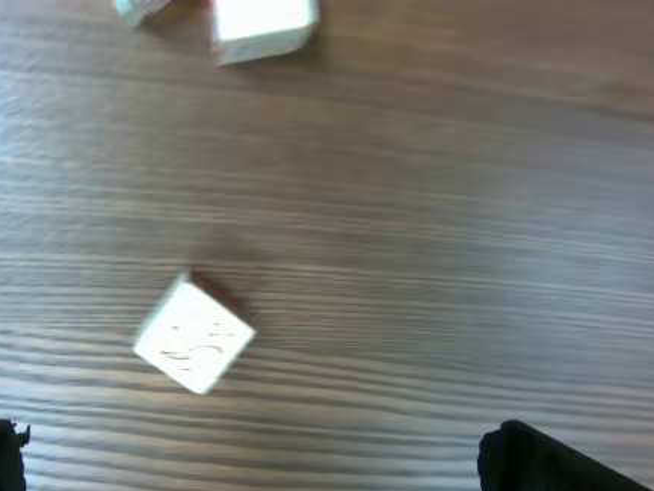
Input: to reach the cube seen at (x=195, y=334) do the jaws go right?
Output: No
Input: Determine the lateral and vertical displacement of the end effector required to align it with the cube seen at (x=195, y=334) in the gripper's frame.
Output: It's 2.2 cm to the left and 2.1 cm down in the gripper's frame.
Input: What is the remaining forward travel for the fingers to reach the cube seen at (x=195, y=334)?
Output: About 7.1 cm along the axis.
